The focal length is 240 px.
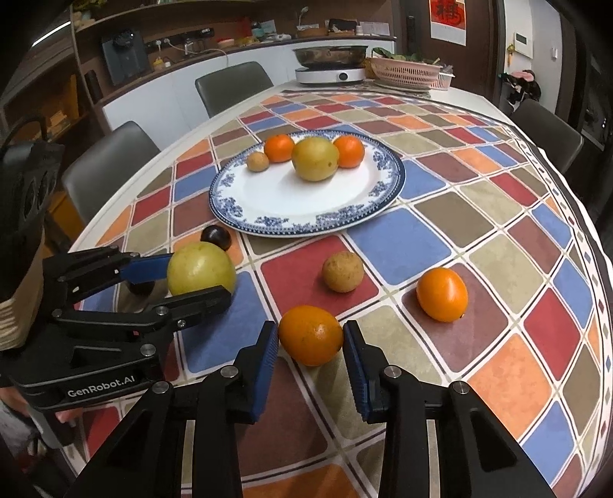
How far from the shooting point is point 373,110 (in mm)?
400

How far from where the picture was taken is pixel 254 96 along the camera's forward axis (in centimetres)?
63.5

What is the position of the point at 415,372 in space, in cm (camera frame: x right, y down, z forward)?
(6.3, 6.5, 12.1)

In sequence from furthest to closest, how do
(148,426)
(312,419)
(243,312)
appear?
(243,312) → (312,419) → (148,426)

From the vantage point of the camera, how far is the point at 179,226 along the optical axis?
0.233 metres

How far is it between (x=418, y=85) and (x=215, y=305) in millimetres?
770

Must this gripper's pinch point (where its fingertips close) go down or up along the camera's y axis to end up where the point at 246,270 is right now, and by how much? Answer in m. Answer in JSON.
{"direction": "up", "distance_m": 0.032}

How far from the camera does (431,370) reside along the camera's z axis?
0.120 meters

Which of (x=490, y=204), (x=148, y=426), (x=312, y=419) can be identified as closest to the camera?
(x=148, y=426)

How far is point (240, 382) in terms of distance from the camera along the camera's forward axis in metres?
0.072

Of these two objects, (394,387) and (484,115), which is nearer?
(394,387)

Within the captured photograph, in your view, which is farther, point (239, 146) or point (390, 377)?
point (239, 146)

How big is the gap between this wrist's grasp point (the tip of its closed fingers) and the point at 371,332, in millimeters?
40

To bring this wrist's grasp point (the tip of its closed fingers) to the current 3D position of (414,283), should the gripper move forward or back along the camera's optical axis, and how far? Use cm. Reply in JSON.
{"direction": "forward", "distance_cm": 2.9}

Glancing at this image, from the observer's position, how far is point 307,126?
14.26 inches

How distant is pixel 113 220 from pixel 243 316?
31.2cm

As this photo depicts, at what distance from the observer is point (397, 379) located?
0.070m

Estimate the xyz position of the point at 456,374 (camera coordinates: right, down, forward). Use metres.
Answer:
(0.091, 0.069, 0.115)

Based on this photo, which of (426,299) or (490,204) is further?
(490,204)

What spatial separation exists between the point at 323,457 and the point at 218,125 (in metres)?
0.608

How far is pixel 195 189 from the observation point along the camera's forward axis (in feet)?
0.906

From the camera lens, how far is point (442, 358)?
0.404ft

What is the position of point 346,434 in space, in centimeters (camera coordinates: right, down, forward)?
(2.0, 9.5, 10.5)

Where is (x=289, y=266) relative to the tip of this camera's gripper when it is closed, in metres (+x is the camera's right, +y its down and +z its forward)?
(-0.017, -0.034, 0.051)

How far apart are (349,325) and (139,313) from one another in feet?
0.334

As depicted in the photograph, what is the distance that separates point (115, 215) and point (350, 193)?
0.366 meters

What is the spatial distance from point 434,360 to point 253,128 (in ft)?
1.515
